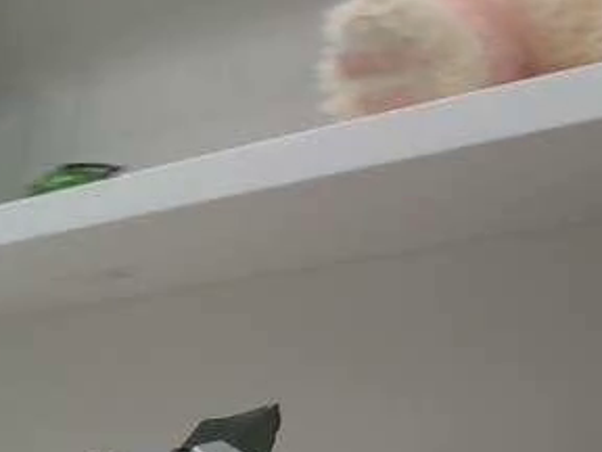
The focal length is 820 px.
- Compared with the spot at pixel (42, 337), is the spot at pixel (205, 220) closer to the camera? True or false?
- true
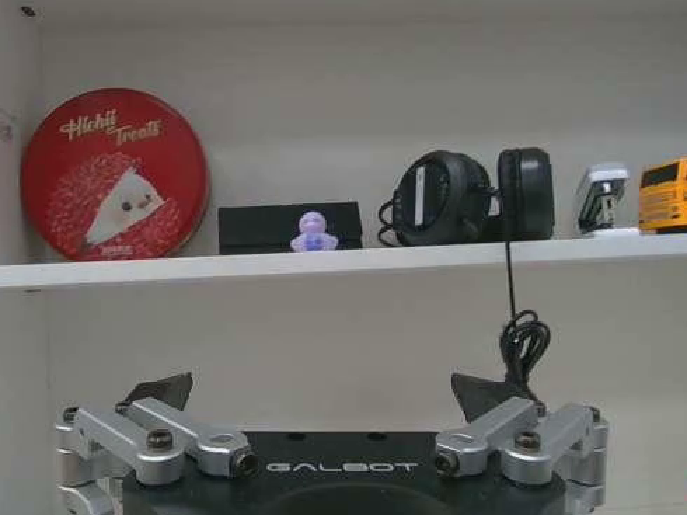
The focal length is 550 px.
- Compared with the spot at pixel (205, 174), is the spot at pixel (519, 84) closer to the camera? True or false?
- false
